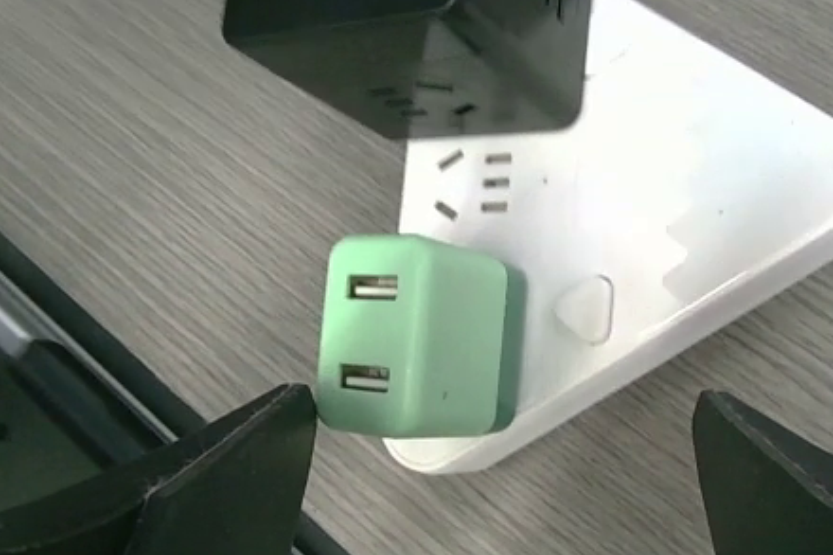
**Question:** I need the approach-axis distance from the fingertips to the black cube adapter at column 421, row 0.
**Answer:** ~1.9 in

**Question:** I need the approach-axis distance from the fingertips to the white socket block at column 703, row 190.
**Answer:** ~1.9 in

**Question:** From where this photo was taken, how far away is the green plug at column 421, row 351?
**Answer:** ~5.7 in

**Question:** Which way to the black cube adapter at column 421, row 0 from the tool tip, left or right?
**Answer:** Left

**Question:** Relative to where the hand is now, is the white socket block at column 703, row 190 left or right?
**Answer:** Right

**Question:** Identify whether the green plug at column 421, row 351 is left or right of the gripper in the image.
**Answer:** Left

